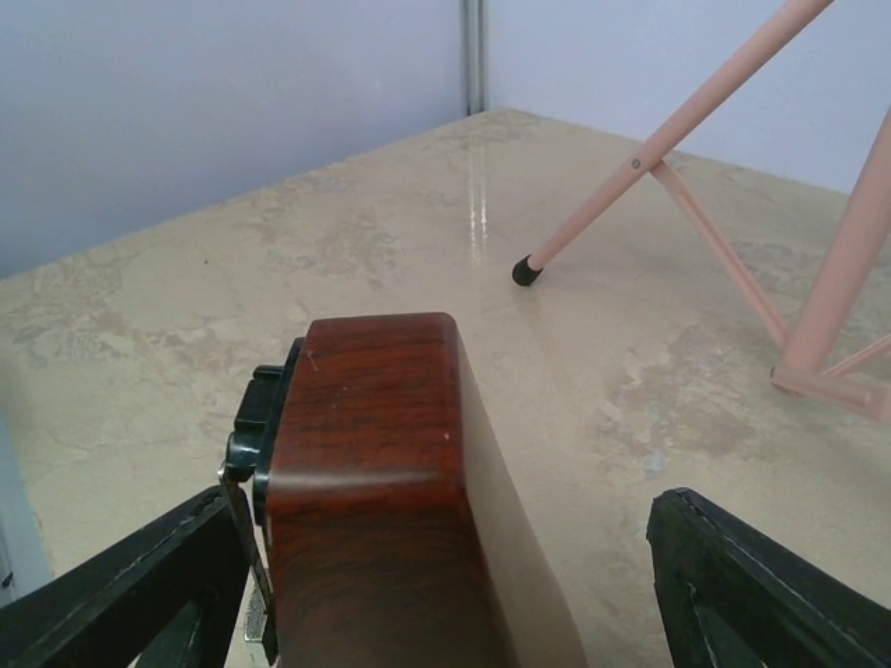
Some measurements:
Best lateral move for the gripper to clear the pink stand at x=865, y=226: left.
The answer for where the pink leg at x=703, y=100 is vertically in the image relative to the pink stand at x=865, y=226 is up.
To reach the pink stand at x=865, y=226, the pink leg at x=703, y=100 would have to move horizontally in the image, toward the right.
